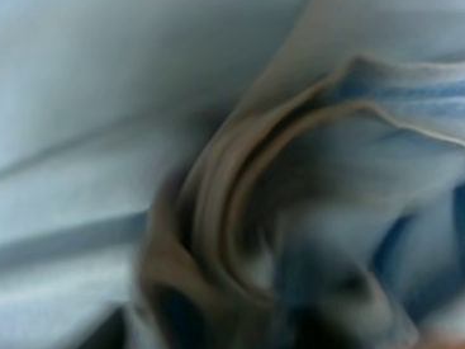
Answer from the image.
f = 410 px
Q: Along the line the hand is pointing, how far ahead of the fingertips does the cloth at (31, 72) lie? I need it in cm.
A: 6.2 cm
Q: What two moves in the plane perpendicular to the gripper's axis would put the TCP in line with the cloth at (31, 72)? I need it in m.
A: left by 0.058 m / up by 0.046 m
